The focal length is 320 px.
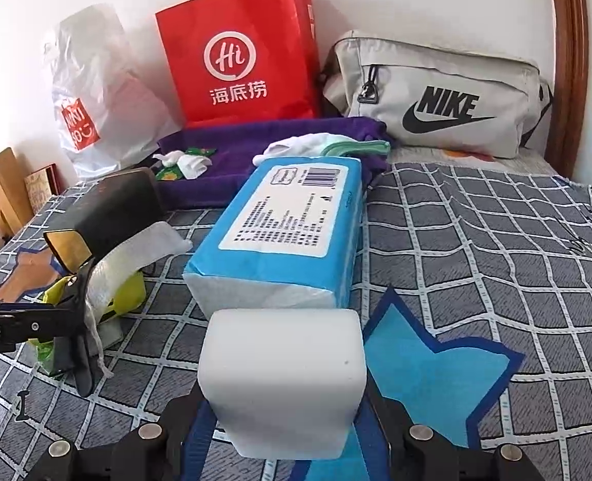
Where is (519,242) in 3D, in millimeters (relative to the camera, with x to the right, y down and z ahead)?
(206, -7, 240)

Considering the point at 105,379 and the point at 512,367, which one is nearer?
the point at 512,367

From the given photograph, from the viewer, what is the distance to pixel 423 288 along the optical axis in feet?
0.70

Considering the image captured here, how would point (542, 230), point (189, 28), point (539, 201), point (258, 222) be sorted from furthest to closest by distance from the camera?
point (189, 28) > point (539, 201) > point (542, 230) > point (258, 222)

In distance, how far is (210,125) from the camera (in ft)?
1.68

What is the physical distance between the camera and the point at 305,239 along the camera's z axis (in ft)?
0.59

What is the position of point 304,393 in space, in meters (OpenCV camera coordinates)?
(0.003, 0.044, 0.084)

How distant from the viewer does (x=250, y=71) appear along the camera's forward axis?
0.44m

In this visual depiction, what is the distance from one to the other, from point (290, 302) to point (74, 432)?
0.566ft

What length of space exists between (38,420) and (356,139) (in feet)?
1.57

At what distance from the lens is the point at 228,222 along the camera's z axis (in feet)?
0.67

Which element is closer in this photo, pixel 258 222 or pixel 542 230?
pixel 258 222

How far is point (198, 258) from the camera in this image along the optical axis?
0.18 m

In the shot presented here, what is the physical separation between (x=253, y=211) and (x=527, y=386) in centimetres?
20.8

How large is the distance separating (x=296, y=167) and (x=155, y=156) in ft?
0.86

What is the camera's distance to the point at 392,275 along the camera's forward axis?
22.6cm

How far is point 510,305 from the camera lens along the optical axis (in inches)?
7.08

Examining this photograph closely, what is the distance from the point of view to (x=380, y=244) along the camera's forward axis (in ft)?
0.84

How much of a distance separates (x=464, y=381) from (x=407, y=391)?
1.34 inches

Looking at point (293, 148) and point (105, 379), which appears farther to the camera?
point (293, 148)

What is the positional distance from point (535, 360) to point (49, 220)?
2.140ft

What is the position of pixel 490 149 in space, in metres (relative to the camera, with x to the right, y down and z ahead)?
(0.297, -0.151, 0.407)

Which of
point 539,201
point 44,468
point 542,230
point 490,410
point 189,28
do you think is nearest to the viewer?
point 44,468
